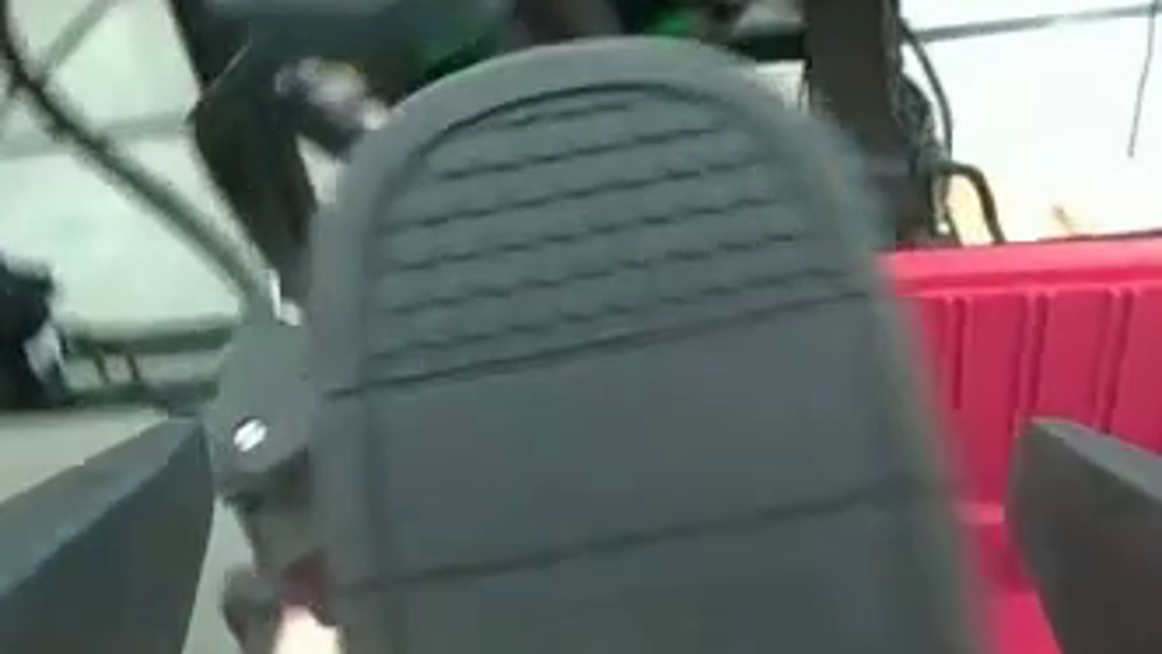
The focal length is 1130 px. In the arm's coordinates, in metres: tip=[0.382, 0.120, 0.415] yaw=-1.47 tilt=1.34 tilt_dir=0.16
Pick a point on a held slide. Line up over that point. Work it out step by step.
Held slide: at (621, 470)
Spot straight below the gripper: (631, 449)
Error right in the image ≈ 0.000 m
Error up in the image ≈ -0.014 m
Image right, in the arm's axes = (cos(yaw), sin(yaw)) = (cos(-1.47), sin(-1.47)) = (0.101, -0.995)
Image up, in the arm's axes = (-sin(yaw), cos(yaw)) = (0.995, 0.101)
Move = error right × image right + error up × image up = 0.000 × (0.101, -0.995) + (-0.014) × (0.995, 0.101) = (-0.014, -0.001) m
Target = tip + move = (0.382, 0.120) + (-0.014, -0.001) = (0.368, 0.119) m
Distance to move = √((-0.014)² + (-0.001)²) = 0.014 m
Lined up before moving (within 0.02 m)? 0.014 < 0.02, so yes
